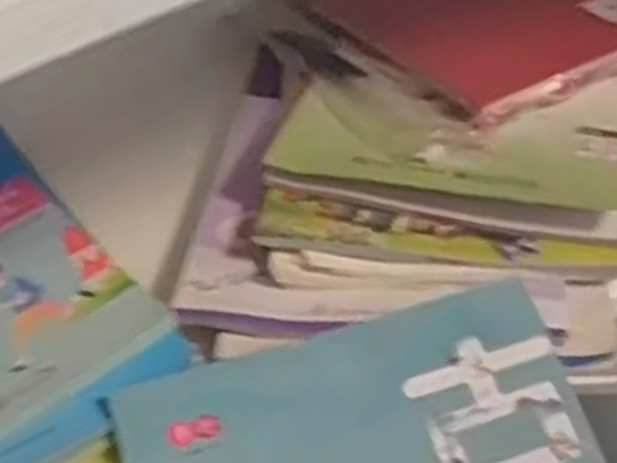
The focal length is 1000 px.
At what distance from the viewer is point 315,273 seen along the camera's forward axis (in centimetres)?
48.3

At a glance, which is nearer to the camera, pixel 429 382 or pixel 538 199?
pixel 429 382

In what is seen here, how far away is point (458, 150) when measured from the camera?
0.52 meters

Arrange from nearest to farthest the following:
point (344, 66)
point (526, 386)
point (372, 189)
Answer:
point (526, 386) → point (372, 189) → point (344, 66)

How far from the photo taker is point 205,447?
409 mm

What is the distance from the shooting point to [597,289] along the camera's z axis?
1.516 ft

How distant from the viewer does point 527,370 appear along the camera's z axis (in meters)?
0.41

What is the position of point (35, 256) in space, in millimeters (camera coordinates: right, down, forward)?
(-130, 12, 481)

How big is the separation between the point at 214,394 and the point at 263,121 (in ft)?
0.68

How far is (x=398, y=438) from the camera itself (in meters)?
0.41

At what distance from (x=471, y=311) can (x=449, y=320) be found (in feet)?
0.03

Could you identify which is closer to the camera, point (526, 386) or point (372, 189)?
point (526, 386)

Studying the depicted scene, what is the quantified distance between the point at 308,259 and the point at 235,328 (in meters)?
0.05

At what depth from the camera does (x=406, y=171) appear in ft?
1.66

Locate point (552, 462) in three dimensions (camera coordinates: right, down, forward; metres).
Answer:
(0.097, 0.092, 0.390)

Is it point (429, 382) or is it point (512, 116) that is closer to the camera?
point (429, 382)

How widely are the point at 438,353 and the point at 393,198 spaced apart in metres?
0.11

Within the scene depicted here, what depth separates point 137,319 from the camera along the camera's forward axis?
446mm

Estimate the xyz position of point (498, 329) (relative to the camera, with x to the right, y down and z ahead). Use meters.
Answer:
(0.080, 0.042, 0.420)

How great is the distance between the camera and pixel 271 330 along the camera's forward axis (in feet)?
1.54

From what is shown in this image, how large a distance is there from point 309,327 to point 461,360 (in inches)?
3.23

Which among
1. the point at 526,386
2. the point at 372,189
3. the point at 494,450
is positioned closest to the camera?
the point at 526,386

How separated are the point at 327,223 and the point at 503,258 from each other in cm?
8.7
